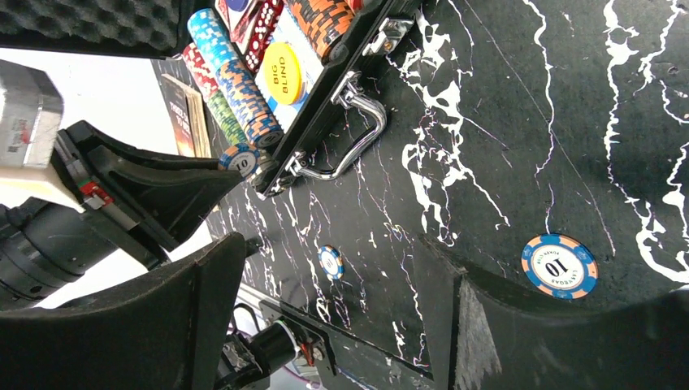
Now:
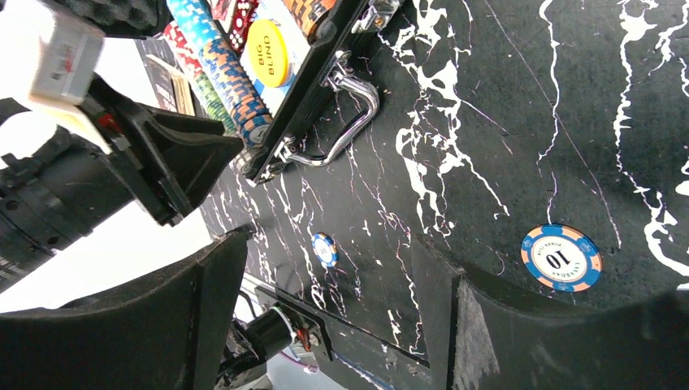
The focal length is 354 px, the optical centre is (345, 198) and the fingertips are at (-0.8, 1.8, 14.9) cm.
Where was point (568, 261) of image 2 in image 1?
[566, 269]
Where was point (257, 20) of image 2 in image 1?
[273, 43]
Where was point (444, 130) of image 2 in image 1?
[447, 145]
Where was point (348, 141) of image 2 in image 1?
[356, 156]
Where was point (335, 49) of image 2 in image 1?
[346, 70]
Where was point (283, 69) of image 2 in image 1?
[297, 88]
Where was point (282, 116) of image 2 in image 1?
[294, 131]
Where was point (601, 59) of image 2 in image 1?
[591, 81]
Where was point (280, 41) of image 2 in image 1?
[295, 61]
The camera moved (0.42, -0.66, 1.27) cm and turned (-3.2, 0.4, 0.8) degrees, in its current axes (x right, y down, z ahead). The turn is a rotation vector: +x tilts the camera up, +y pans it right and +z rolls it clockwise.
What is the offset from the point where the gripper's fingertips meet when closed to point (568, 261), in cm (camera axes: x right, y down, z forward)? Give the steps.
Match in image 1: (566, 269)
Lens distortion: small
Corrected for the turn = (566, 269) rotated by (3.2, -0.4, -0.8) degrees = (561, 245)
Shift in y = 245 − 261 = -16 px
Pixels from centre = 245 − 198 = 47 px
Depth = (focal length × move down − pixels from centre × move ahead) ÷ shift = (354 × (-0.66) − 47 × 1.27) ÷ (-16) = (-233.64 − 59.69) ÷ (-16) = -293.33 ÷ (-16) = 18.3 cm
Right of the camera = (x − centre x) × depth ÷ focal length = (568 − 345) × 18.3 ÷ 354 = 11.5 cm
Down from the camera = (y − centre y) × depth ÷ focal length = (261 − 198) × 18.3 ÷ 354 = 3.3 cm
From the fingertips = (right, down, depth) − fingertips = (11.5, 3.3, 18.3) − (-0.8, 1.8, 14.9) = (12.3, 1.5, 3.4) cm
Between the fingers? no
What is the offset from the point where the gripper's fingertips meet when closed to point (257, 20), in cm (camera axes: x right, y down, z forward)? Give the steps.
Match in image 1: (273, 43)
Lens distortion: small
Corrected for the turn = (273, 43) rotated by (3.2, -0.4, -0.8) degrees = (266, 20)
Shift in x = 266 − 257 = 9 px, too small to triangulate
Depth by eye ≈ 26.1 cm
Right of the camera ≈ -6.6 cm
Down from the camera ≈ -13.3 cm
From the fingertips = (right, down, depth) − fingertips = (-6.6, -13.3, 26.1) − (-0.8, 1.8, 14.9) = (-5.8, -15.1, 11.2) cm
Between the fingers? no
